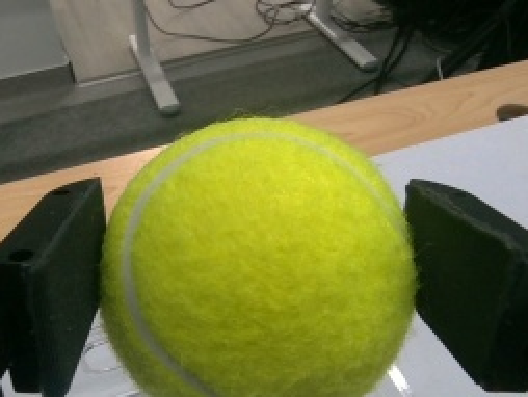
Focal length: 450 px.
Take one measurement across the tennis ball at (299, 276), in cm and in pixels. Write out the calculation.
Real span ≈ 6.8 cm
Endpoints: (102, 276), (414, 276)
Apparent span = 414 - 102 = 312 px
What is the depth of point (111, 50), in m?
1.783
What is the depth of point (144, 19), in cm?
159.8
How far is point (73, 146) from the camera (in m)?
1.407
